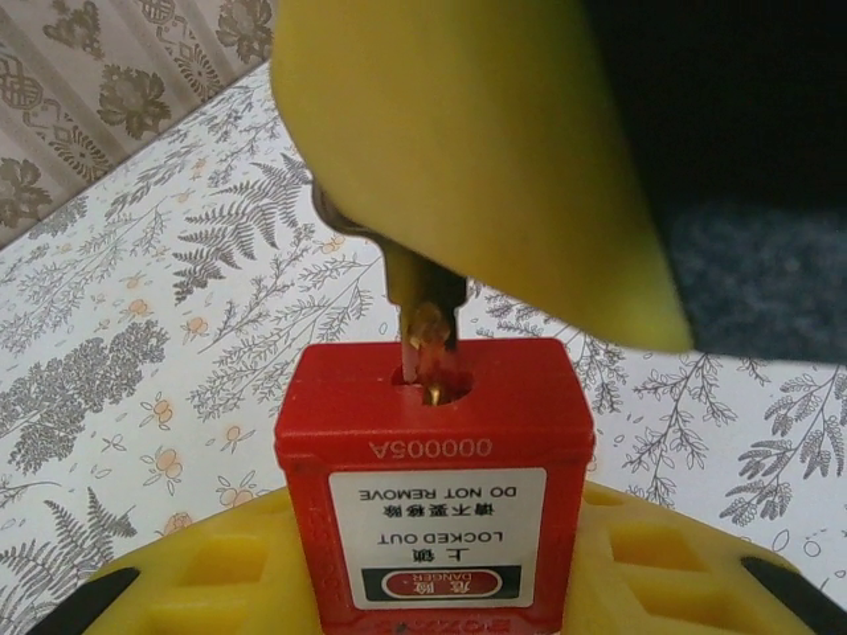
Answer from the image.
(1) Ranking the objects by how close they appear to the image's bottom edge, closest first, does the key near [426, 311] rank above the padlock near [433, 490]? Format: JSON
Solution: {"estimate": "no"}
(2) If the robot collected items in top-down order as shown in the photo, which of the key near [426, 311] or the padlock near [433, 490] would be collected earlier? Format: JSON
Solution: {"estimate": "the key"}
